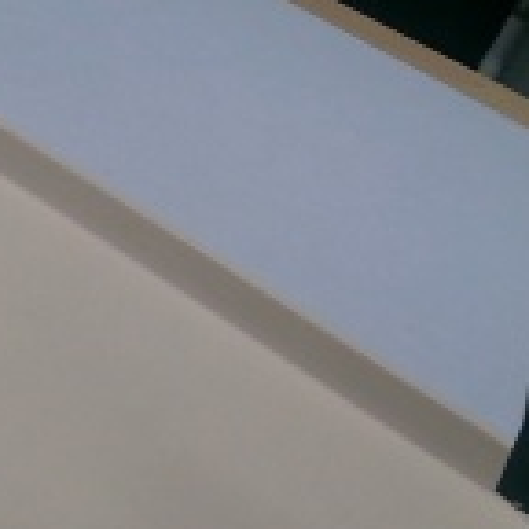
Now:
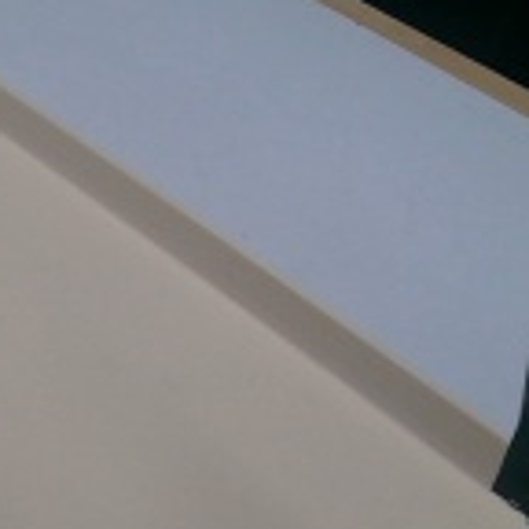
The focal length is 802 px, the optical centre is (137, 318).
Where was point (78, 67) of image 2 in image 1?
out of view
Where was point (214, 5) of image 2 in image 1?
out of view
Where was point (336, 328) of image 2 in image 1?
[193, 254]
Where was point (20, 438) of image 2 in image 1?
out of view
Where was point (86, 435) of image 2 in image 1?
out of view
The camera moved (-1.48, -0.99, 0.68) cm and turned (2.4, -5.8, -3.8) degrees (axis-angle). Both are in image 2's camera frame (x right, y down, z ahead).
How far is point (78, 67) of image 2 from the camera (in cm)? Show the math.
Match in image 1: out of view, so can't triangulate
Estimated depth ≈ 32.7 cm
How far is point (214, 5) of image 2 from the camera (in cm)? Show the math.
Match in image 1: out of view, so can't triangulate
Estimated depth ≈ 41.3 cm
